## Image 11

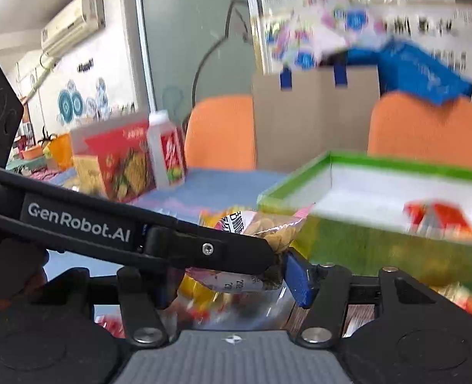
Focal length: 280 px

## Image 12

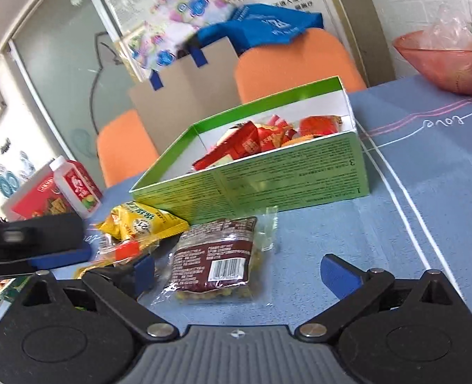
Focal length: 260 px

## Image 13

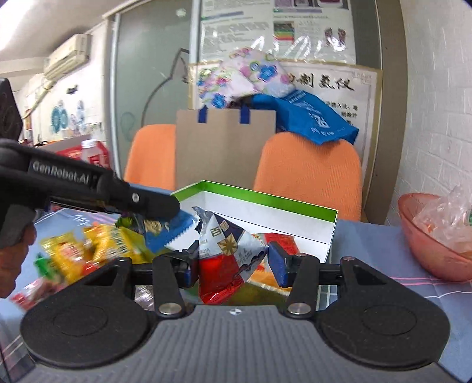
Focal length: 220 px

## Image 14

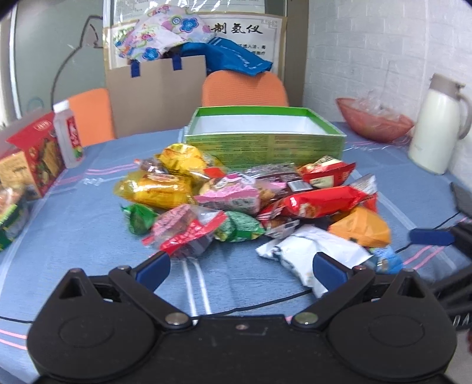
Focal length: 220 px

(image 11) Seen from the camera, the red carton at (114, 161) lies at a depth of 19.6in.
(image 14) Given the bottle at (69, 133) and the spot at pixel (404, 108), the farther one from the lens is the spot at pixel (404, 108).
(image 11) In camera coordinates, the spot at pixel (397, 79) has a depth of 24.5in.
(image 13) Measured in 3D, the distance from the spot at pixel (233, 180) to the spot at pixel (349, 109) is 23.5in.
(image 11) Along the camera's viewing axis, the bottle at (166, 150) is 21.8in out.
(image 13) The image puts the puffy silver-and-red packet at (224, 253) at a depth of 4.6in.
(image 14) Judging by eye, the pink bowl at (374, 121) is 17.8in from the camera.
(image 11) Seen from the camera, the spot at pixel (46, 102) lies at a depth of 88.9in.
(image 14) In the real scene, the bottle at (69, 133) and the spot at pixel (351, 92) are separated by 38.5in, point to point.
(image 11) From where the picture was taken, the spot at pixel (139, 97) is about 61.3in away.
